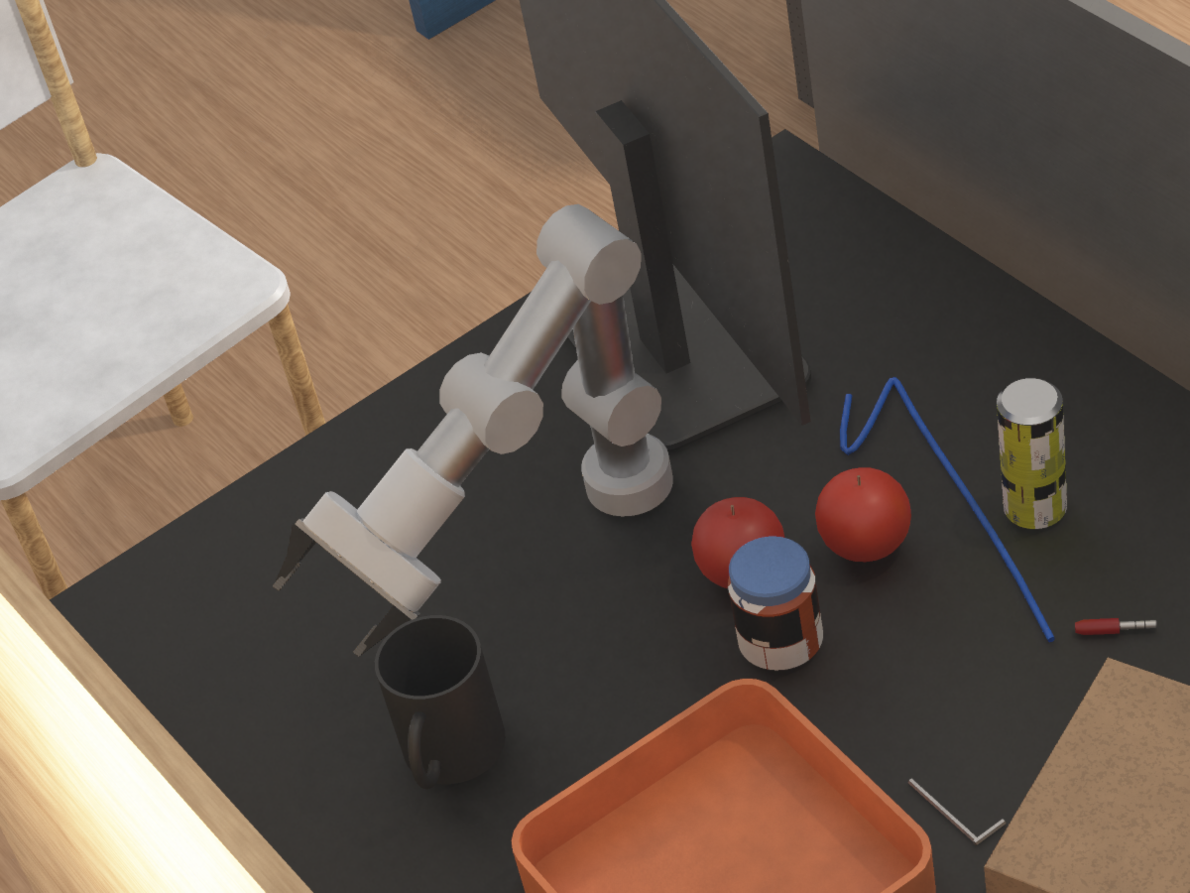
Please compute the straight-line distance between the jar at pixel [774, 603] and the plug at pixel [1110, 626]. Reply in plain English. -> About 0.27 metres apart.
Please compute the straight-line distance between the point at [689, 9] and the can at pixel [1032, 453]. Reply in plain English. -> About 2.06 metres apart.
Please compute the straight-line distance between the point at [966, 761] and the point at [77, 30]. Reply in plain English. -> About 2.67 metres apart.
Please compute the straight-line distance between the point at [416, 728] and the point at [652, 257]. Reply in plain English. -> About 0.50 metres apart.
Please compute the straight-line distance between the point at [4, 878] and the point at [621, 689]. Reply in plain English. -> About 1.22 metres apart.
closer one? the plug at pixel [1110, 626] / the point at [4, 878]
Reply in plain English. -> The plug at pixel [1110, 626], by the look of it.
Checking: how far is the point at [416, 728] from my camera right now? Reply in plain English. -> Close to 2.08 metres.
